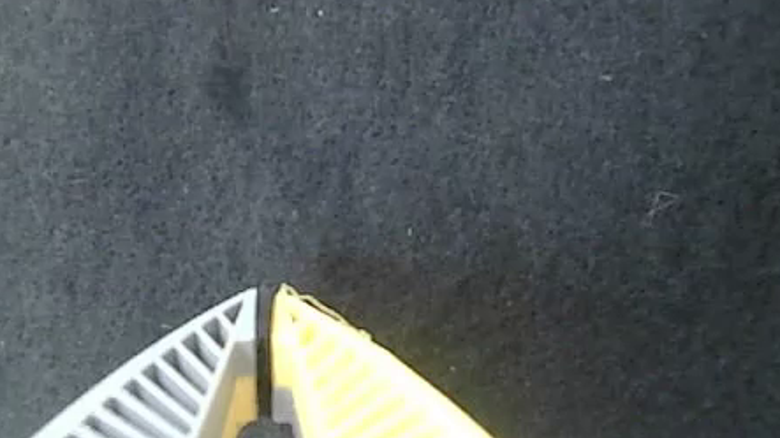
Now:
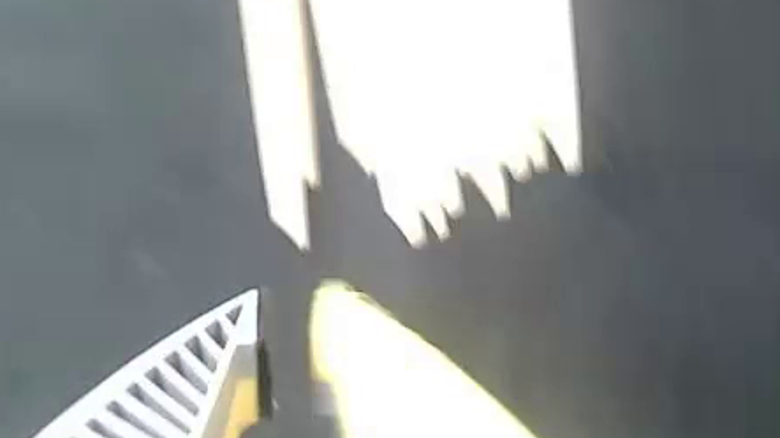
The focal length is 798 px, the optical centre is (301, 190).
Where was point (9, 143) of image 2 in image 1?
out of view
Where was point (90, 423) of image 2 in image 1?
on the gripper
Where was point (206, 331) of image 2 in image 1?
on the gripper
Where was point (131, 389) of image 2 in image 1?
on the gripper
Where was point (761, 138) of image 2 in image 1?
out of view
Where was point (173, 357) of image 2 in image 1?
on the gripper
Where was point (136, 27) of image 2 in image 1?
out of view
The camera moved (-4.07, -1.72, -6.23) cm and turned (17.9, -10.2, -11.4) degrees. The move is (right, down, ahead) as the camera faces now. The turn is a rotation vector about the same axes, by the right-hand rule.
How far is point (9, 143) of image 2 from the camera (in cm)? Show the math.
In image 1: out of view, so can't triangulate
Estimated depth ~ 29.4 cm
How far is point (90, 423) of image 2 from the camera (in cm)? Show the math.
In image 1: it moves with the camera, so can't triangulate
Estimated depth ~ 10.0 cm
